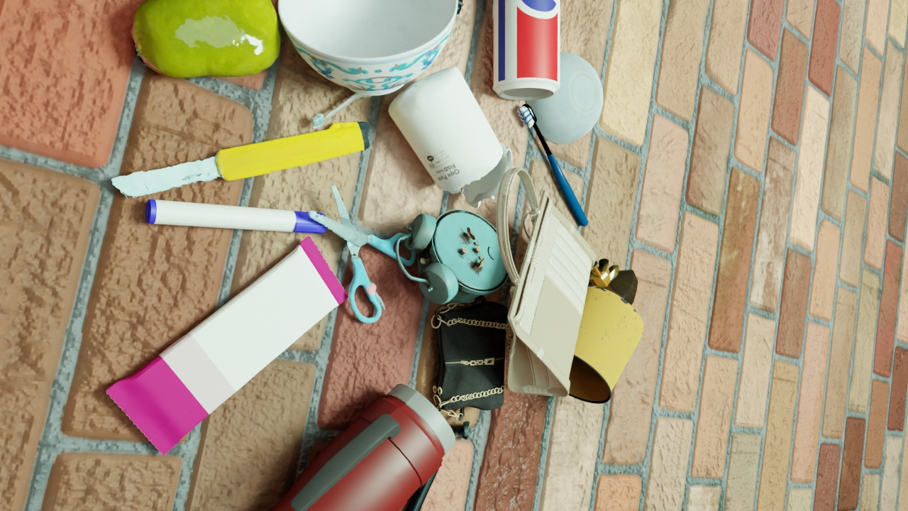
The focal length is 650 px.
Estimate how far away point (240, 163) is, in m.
0.528
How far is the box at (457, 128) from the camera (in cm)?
62.7
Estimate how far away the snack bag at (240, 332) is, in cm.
53.2
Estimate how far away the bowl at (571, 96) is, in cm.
74.4
